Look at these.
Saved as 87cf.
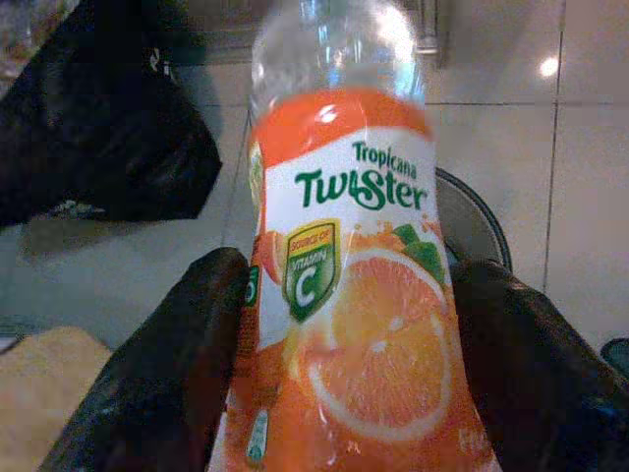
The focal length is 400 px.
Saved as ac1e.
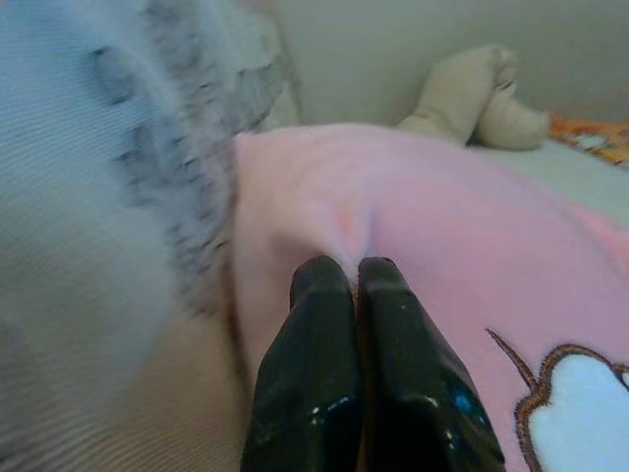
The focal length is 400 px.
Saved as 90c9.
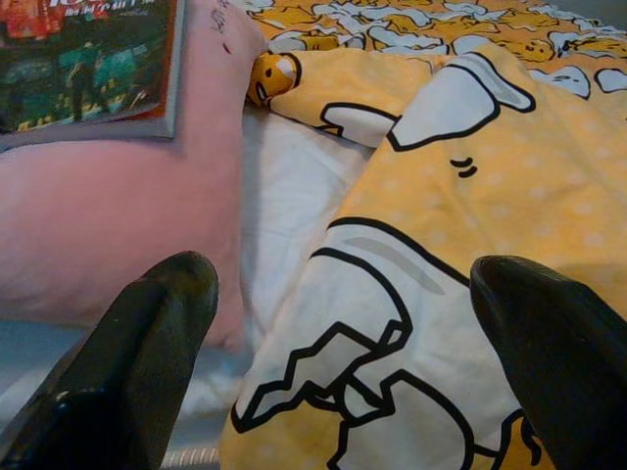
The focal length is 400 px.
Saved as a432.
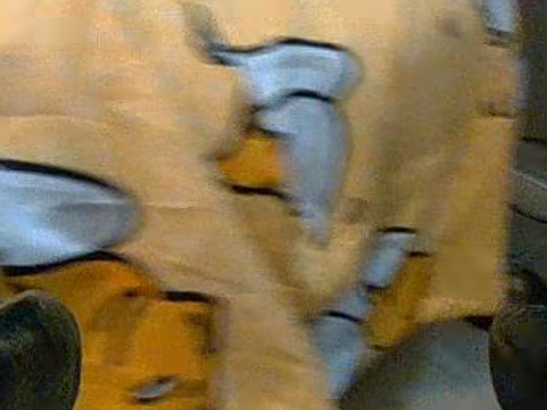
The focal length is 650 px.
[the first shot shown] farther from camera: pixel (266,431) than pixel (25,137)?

Nope

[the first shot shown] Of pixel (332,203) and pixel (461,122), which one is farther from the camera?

Pixel (461,122)

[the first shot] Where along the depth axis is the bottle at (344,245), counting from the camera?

Approx. 81 millimetres

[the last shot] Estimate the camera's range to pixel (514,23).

Approx. 682 millimetres

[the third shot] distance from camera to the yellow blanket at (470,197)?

Approx. 280 millimetres

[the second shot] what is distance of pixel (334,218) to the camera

Approx. 113 millimetres

